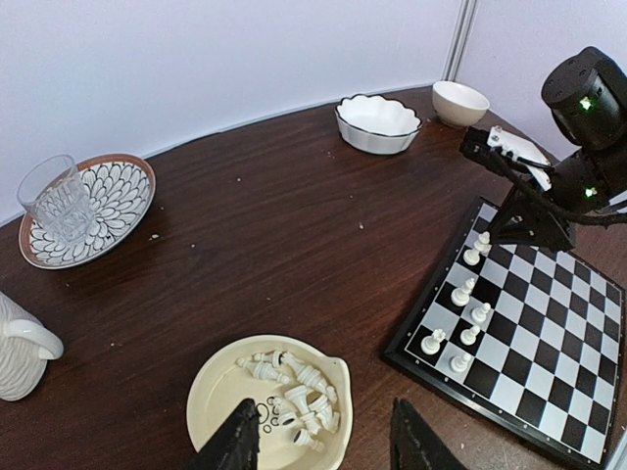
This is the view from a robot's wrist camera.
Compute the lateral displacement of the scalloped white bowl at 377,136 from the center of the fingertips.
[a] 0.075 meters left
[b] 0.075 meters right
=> b
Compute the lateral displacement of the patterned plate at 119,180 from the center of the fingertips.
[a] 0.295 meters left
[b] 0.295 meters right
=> a
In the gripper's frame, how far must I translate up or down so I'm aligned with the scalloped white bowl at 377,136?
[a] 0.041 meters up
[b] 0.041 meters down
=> a
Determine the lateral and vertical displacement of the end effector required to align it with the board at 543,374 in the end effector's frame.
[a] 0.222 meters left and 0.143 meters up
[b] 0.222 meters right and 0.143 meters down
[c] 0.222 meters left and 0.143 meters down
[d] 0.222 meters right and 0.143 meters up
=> b
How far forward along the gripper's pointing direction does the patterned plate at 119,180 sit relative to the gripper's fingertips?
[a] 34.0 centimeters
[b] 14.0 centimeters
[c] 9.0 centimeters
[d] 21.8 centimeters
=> a
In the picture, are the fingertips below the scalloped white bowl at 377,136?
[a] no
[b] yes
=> b
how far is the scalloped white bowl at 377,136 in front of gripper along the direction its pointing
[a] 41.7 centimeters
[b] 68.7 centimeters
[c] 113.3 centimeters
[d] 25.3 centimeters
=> a
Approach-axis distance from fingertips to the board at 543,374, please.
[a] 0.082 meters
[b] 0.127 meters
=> b
